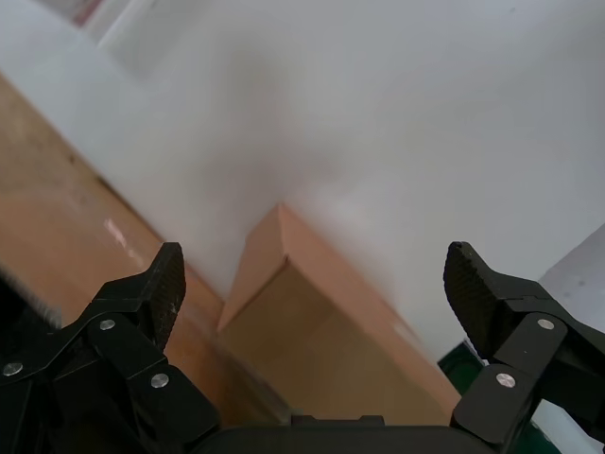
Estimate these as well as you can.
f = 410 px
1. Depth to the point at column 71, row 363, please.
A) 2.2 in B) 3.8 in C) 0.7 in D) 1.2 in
B
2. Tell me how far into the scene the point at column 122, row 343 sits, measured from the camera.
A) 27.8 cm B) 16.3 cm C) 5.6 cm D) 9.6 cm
D
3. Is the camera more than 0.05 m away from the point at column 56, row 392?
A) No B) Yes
B
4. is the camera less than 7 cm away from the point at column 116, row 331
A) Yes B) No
B
